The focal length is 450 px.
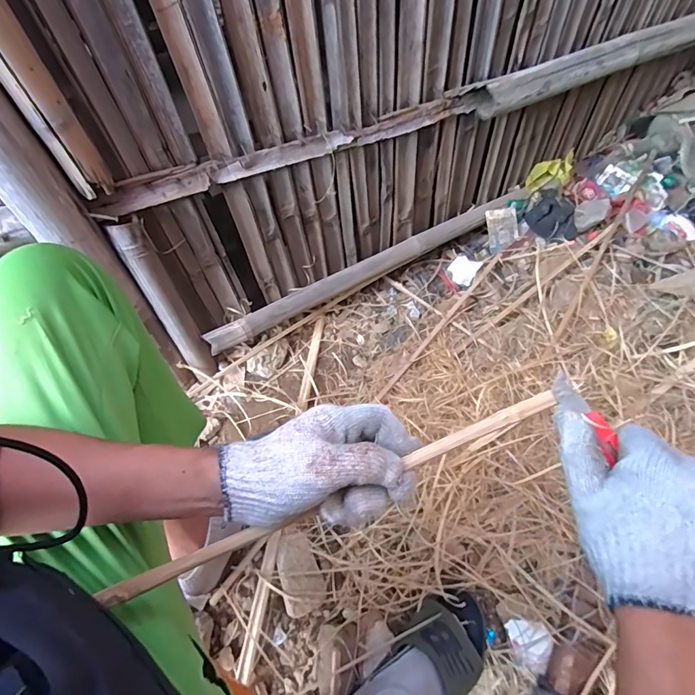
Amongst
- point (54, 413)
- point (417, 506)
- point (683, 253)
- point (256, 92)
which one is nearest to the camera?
point (54, 413)

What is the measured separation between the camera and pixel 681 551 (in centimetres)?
27.9

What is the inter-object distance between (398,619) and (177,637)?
41.3cm

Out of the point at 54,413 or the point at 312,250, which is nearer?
the point at 54,413

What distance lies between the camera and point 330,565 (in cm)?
72.1

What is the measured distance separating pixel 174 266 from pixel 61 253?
0.283 metres

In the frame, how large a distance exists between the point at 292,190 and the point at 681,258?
2.802 feet

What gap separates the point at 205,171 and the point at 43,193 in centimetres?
21.4

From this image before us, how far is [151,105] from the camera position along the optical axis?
1.965 feet

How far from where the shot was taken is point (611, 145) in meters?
1.132

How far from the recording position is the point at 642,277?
0.967m

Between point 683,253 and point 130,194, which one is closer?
point 130,194

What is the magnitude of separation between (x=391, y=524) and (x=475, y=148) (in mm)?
753

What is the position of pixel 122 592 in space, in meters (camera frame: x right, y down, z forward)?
(-0.184, 0.200, 0.365)

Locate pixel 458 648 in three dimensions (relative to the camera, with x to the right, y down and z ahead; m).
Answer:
(0.160, 0.432, 0.642)

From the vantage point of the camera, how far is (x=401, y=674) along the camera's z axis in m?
0.598

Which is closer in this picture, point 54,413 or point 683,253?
point 54,413

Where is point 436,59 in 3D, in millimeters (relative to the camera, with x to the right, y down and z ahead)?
(147, -477, 741)

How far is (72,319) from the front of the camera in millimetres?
470

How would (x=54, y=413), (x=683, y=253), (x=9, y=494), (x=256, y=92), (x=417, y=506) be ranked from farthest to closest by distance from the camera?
(x=683, y=253), (x=417, y=506), (x=256, y=92), (x=54, y=413), (x=9, y=494)

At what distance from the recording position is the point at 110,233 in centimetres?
64.6

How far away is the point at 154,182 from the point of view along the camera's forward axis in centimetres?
65.9

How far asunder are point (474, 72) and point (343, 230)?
0.360m
